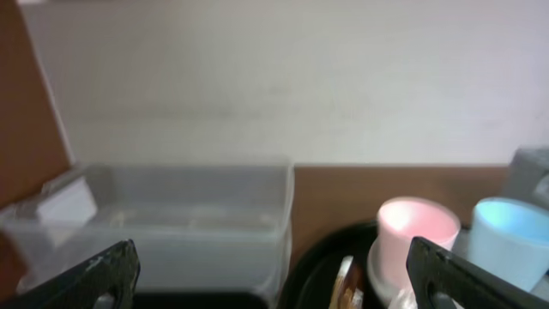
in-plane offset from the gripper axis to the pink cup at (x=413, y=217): right: 15.9 centimetres and down: 13.3 centimetres
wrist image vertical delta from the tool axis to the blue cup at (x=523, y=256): down: 13.2 centimetres
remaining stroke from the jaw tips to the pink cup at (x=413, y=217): 18.5 centimetres
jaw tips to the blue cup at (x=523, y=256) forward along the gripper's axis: 12.6 centimetres
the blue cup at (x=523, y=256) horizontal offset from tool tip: right: 24.0 centimetres
